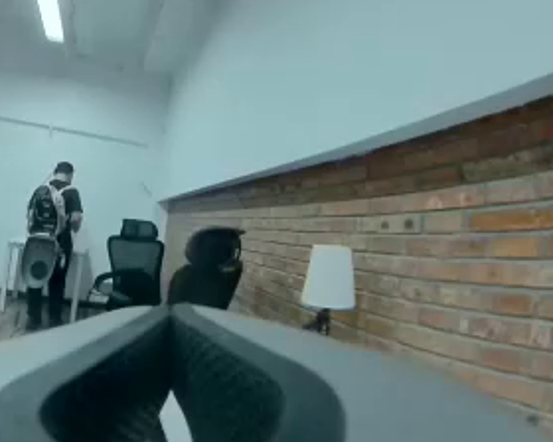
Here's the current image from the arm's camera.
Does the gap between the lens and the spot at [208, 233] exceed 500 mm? yes
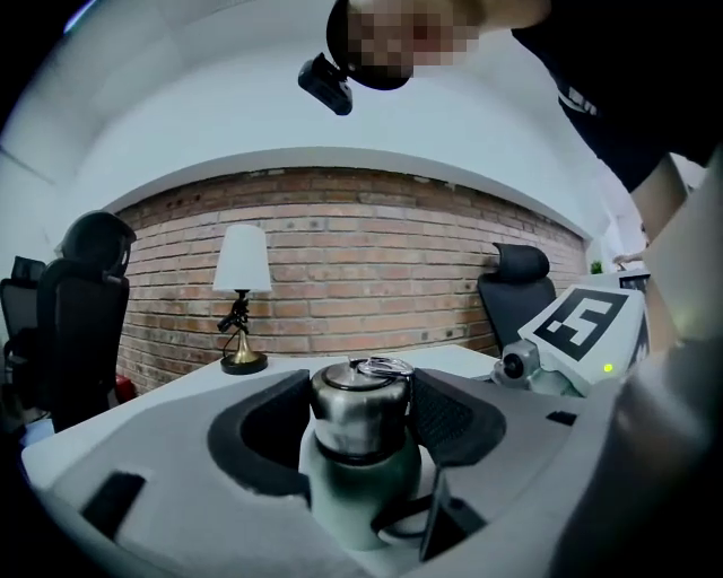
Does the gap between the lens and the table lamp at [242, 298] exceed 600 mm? no
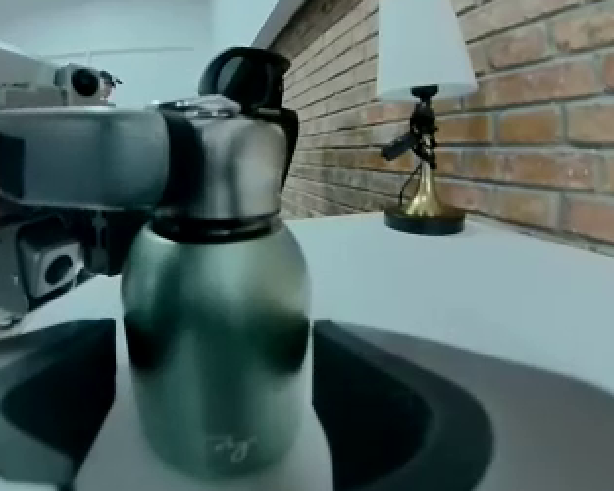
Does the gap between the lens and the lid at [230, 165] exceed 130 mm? no
